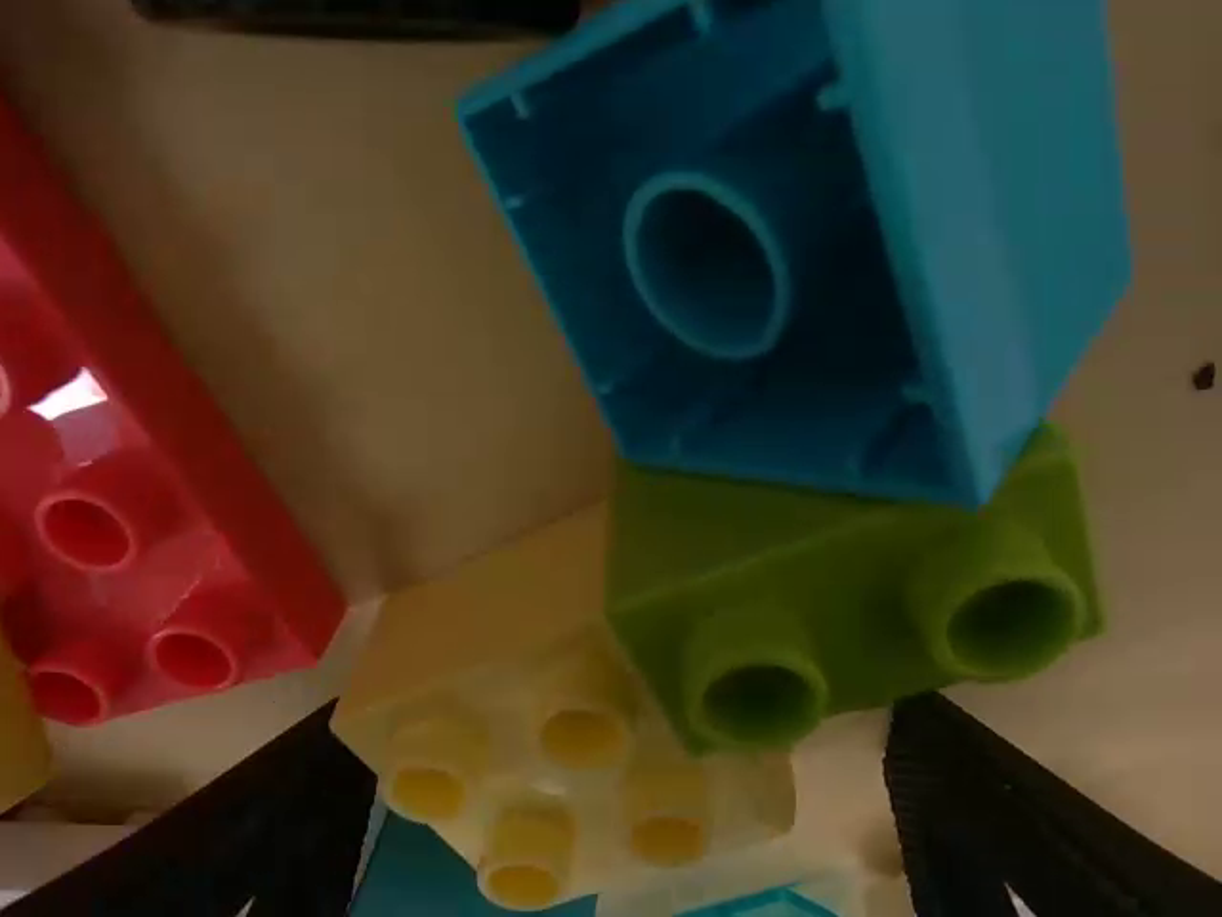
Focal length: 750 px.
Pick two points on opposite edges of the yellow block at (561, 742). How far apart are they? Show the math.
Actual size ≈ 3.6 cm
Edge pixels: (440, 579), (652, 864)
Apparent size = √((652 − 440)² + (864 − 579)²) = 355 px
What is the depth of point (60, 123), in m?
0.064
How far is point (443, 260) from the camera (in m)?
0.069
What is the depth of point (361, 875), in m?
0.089
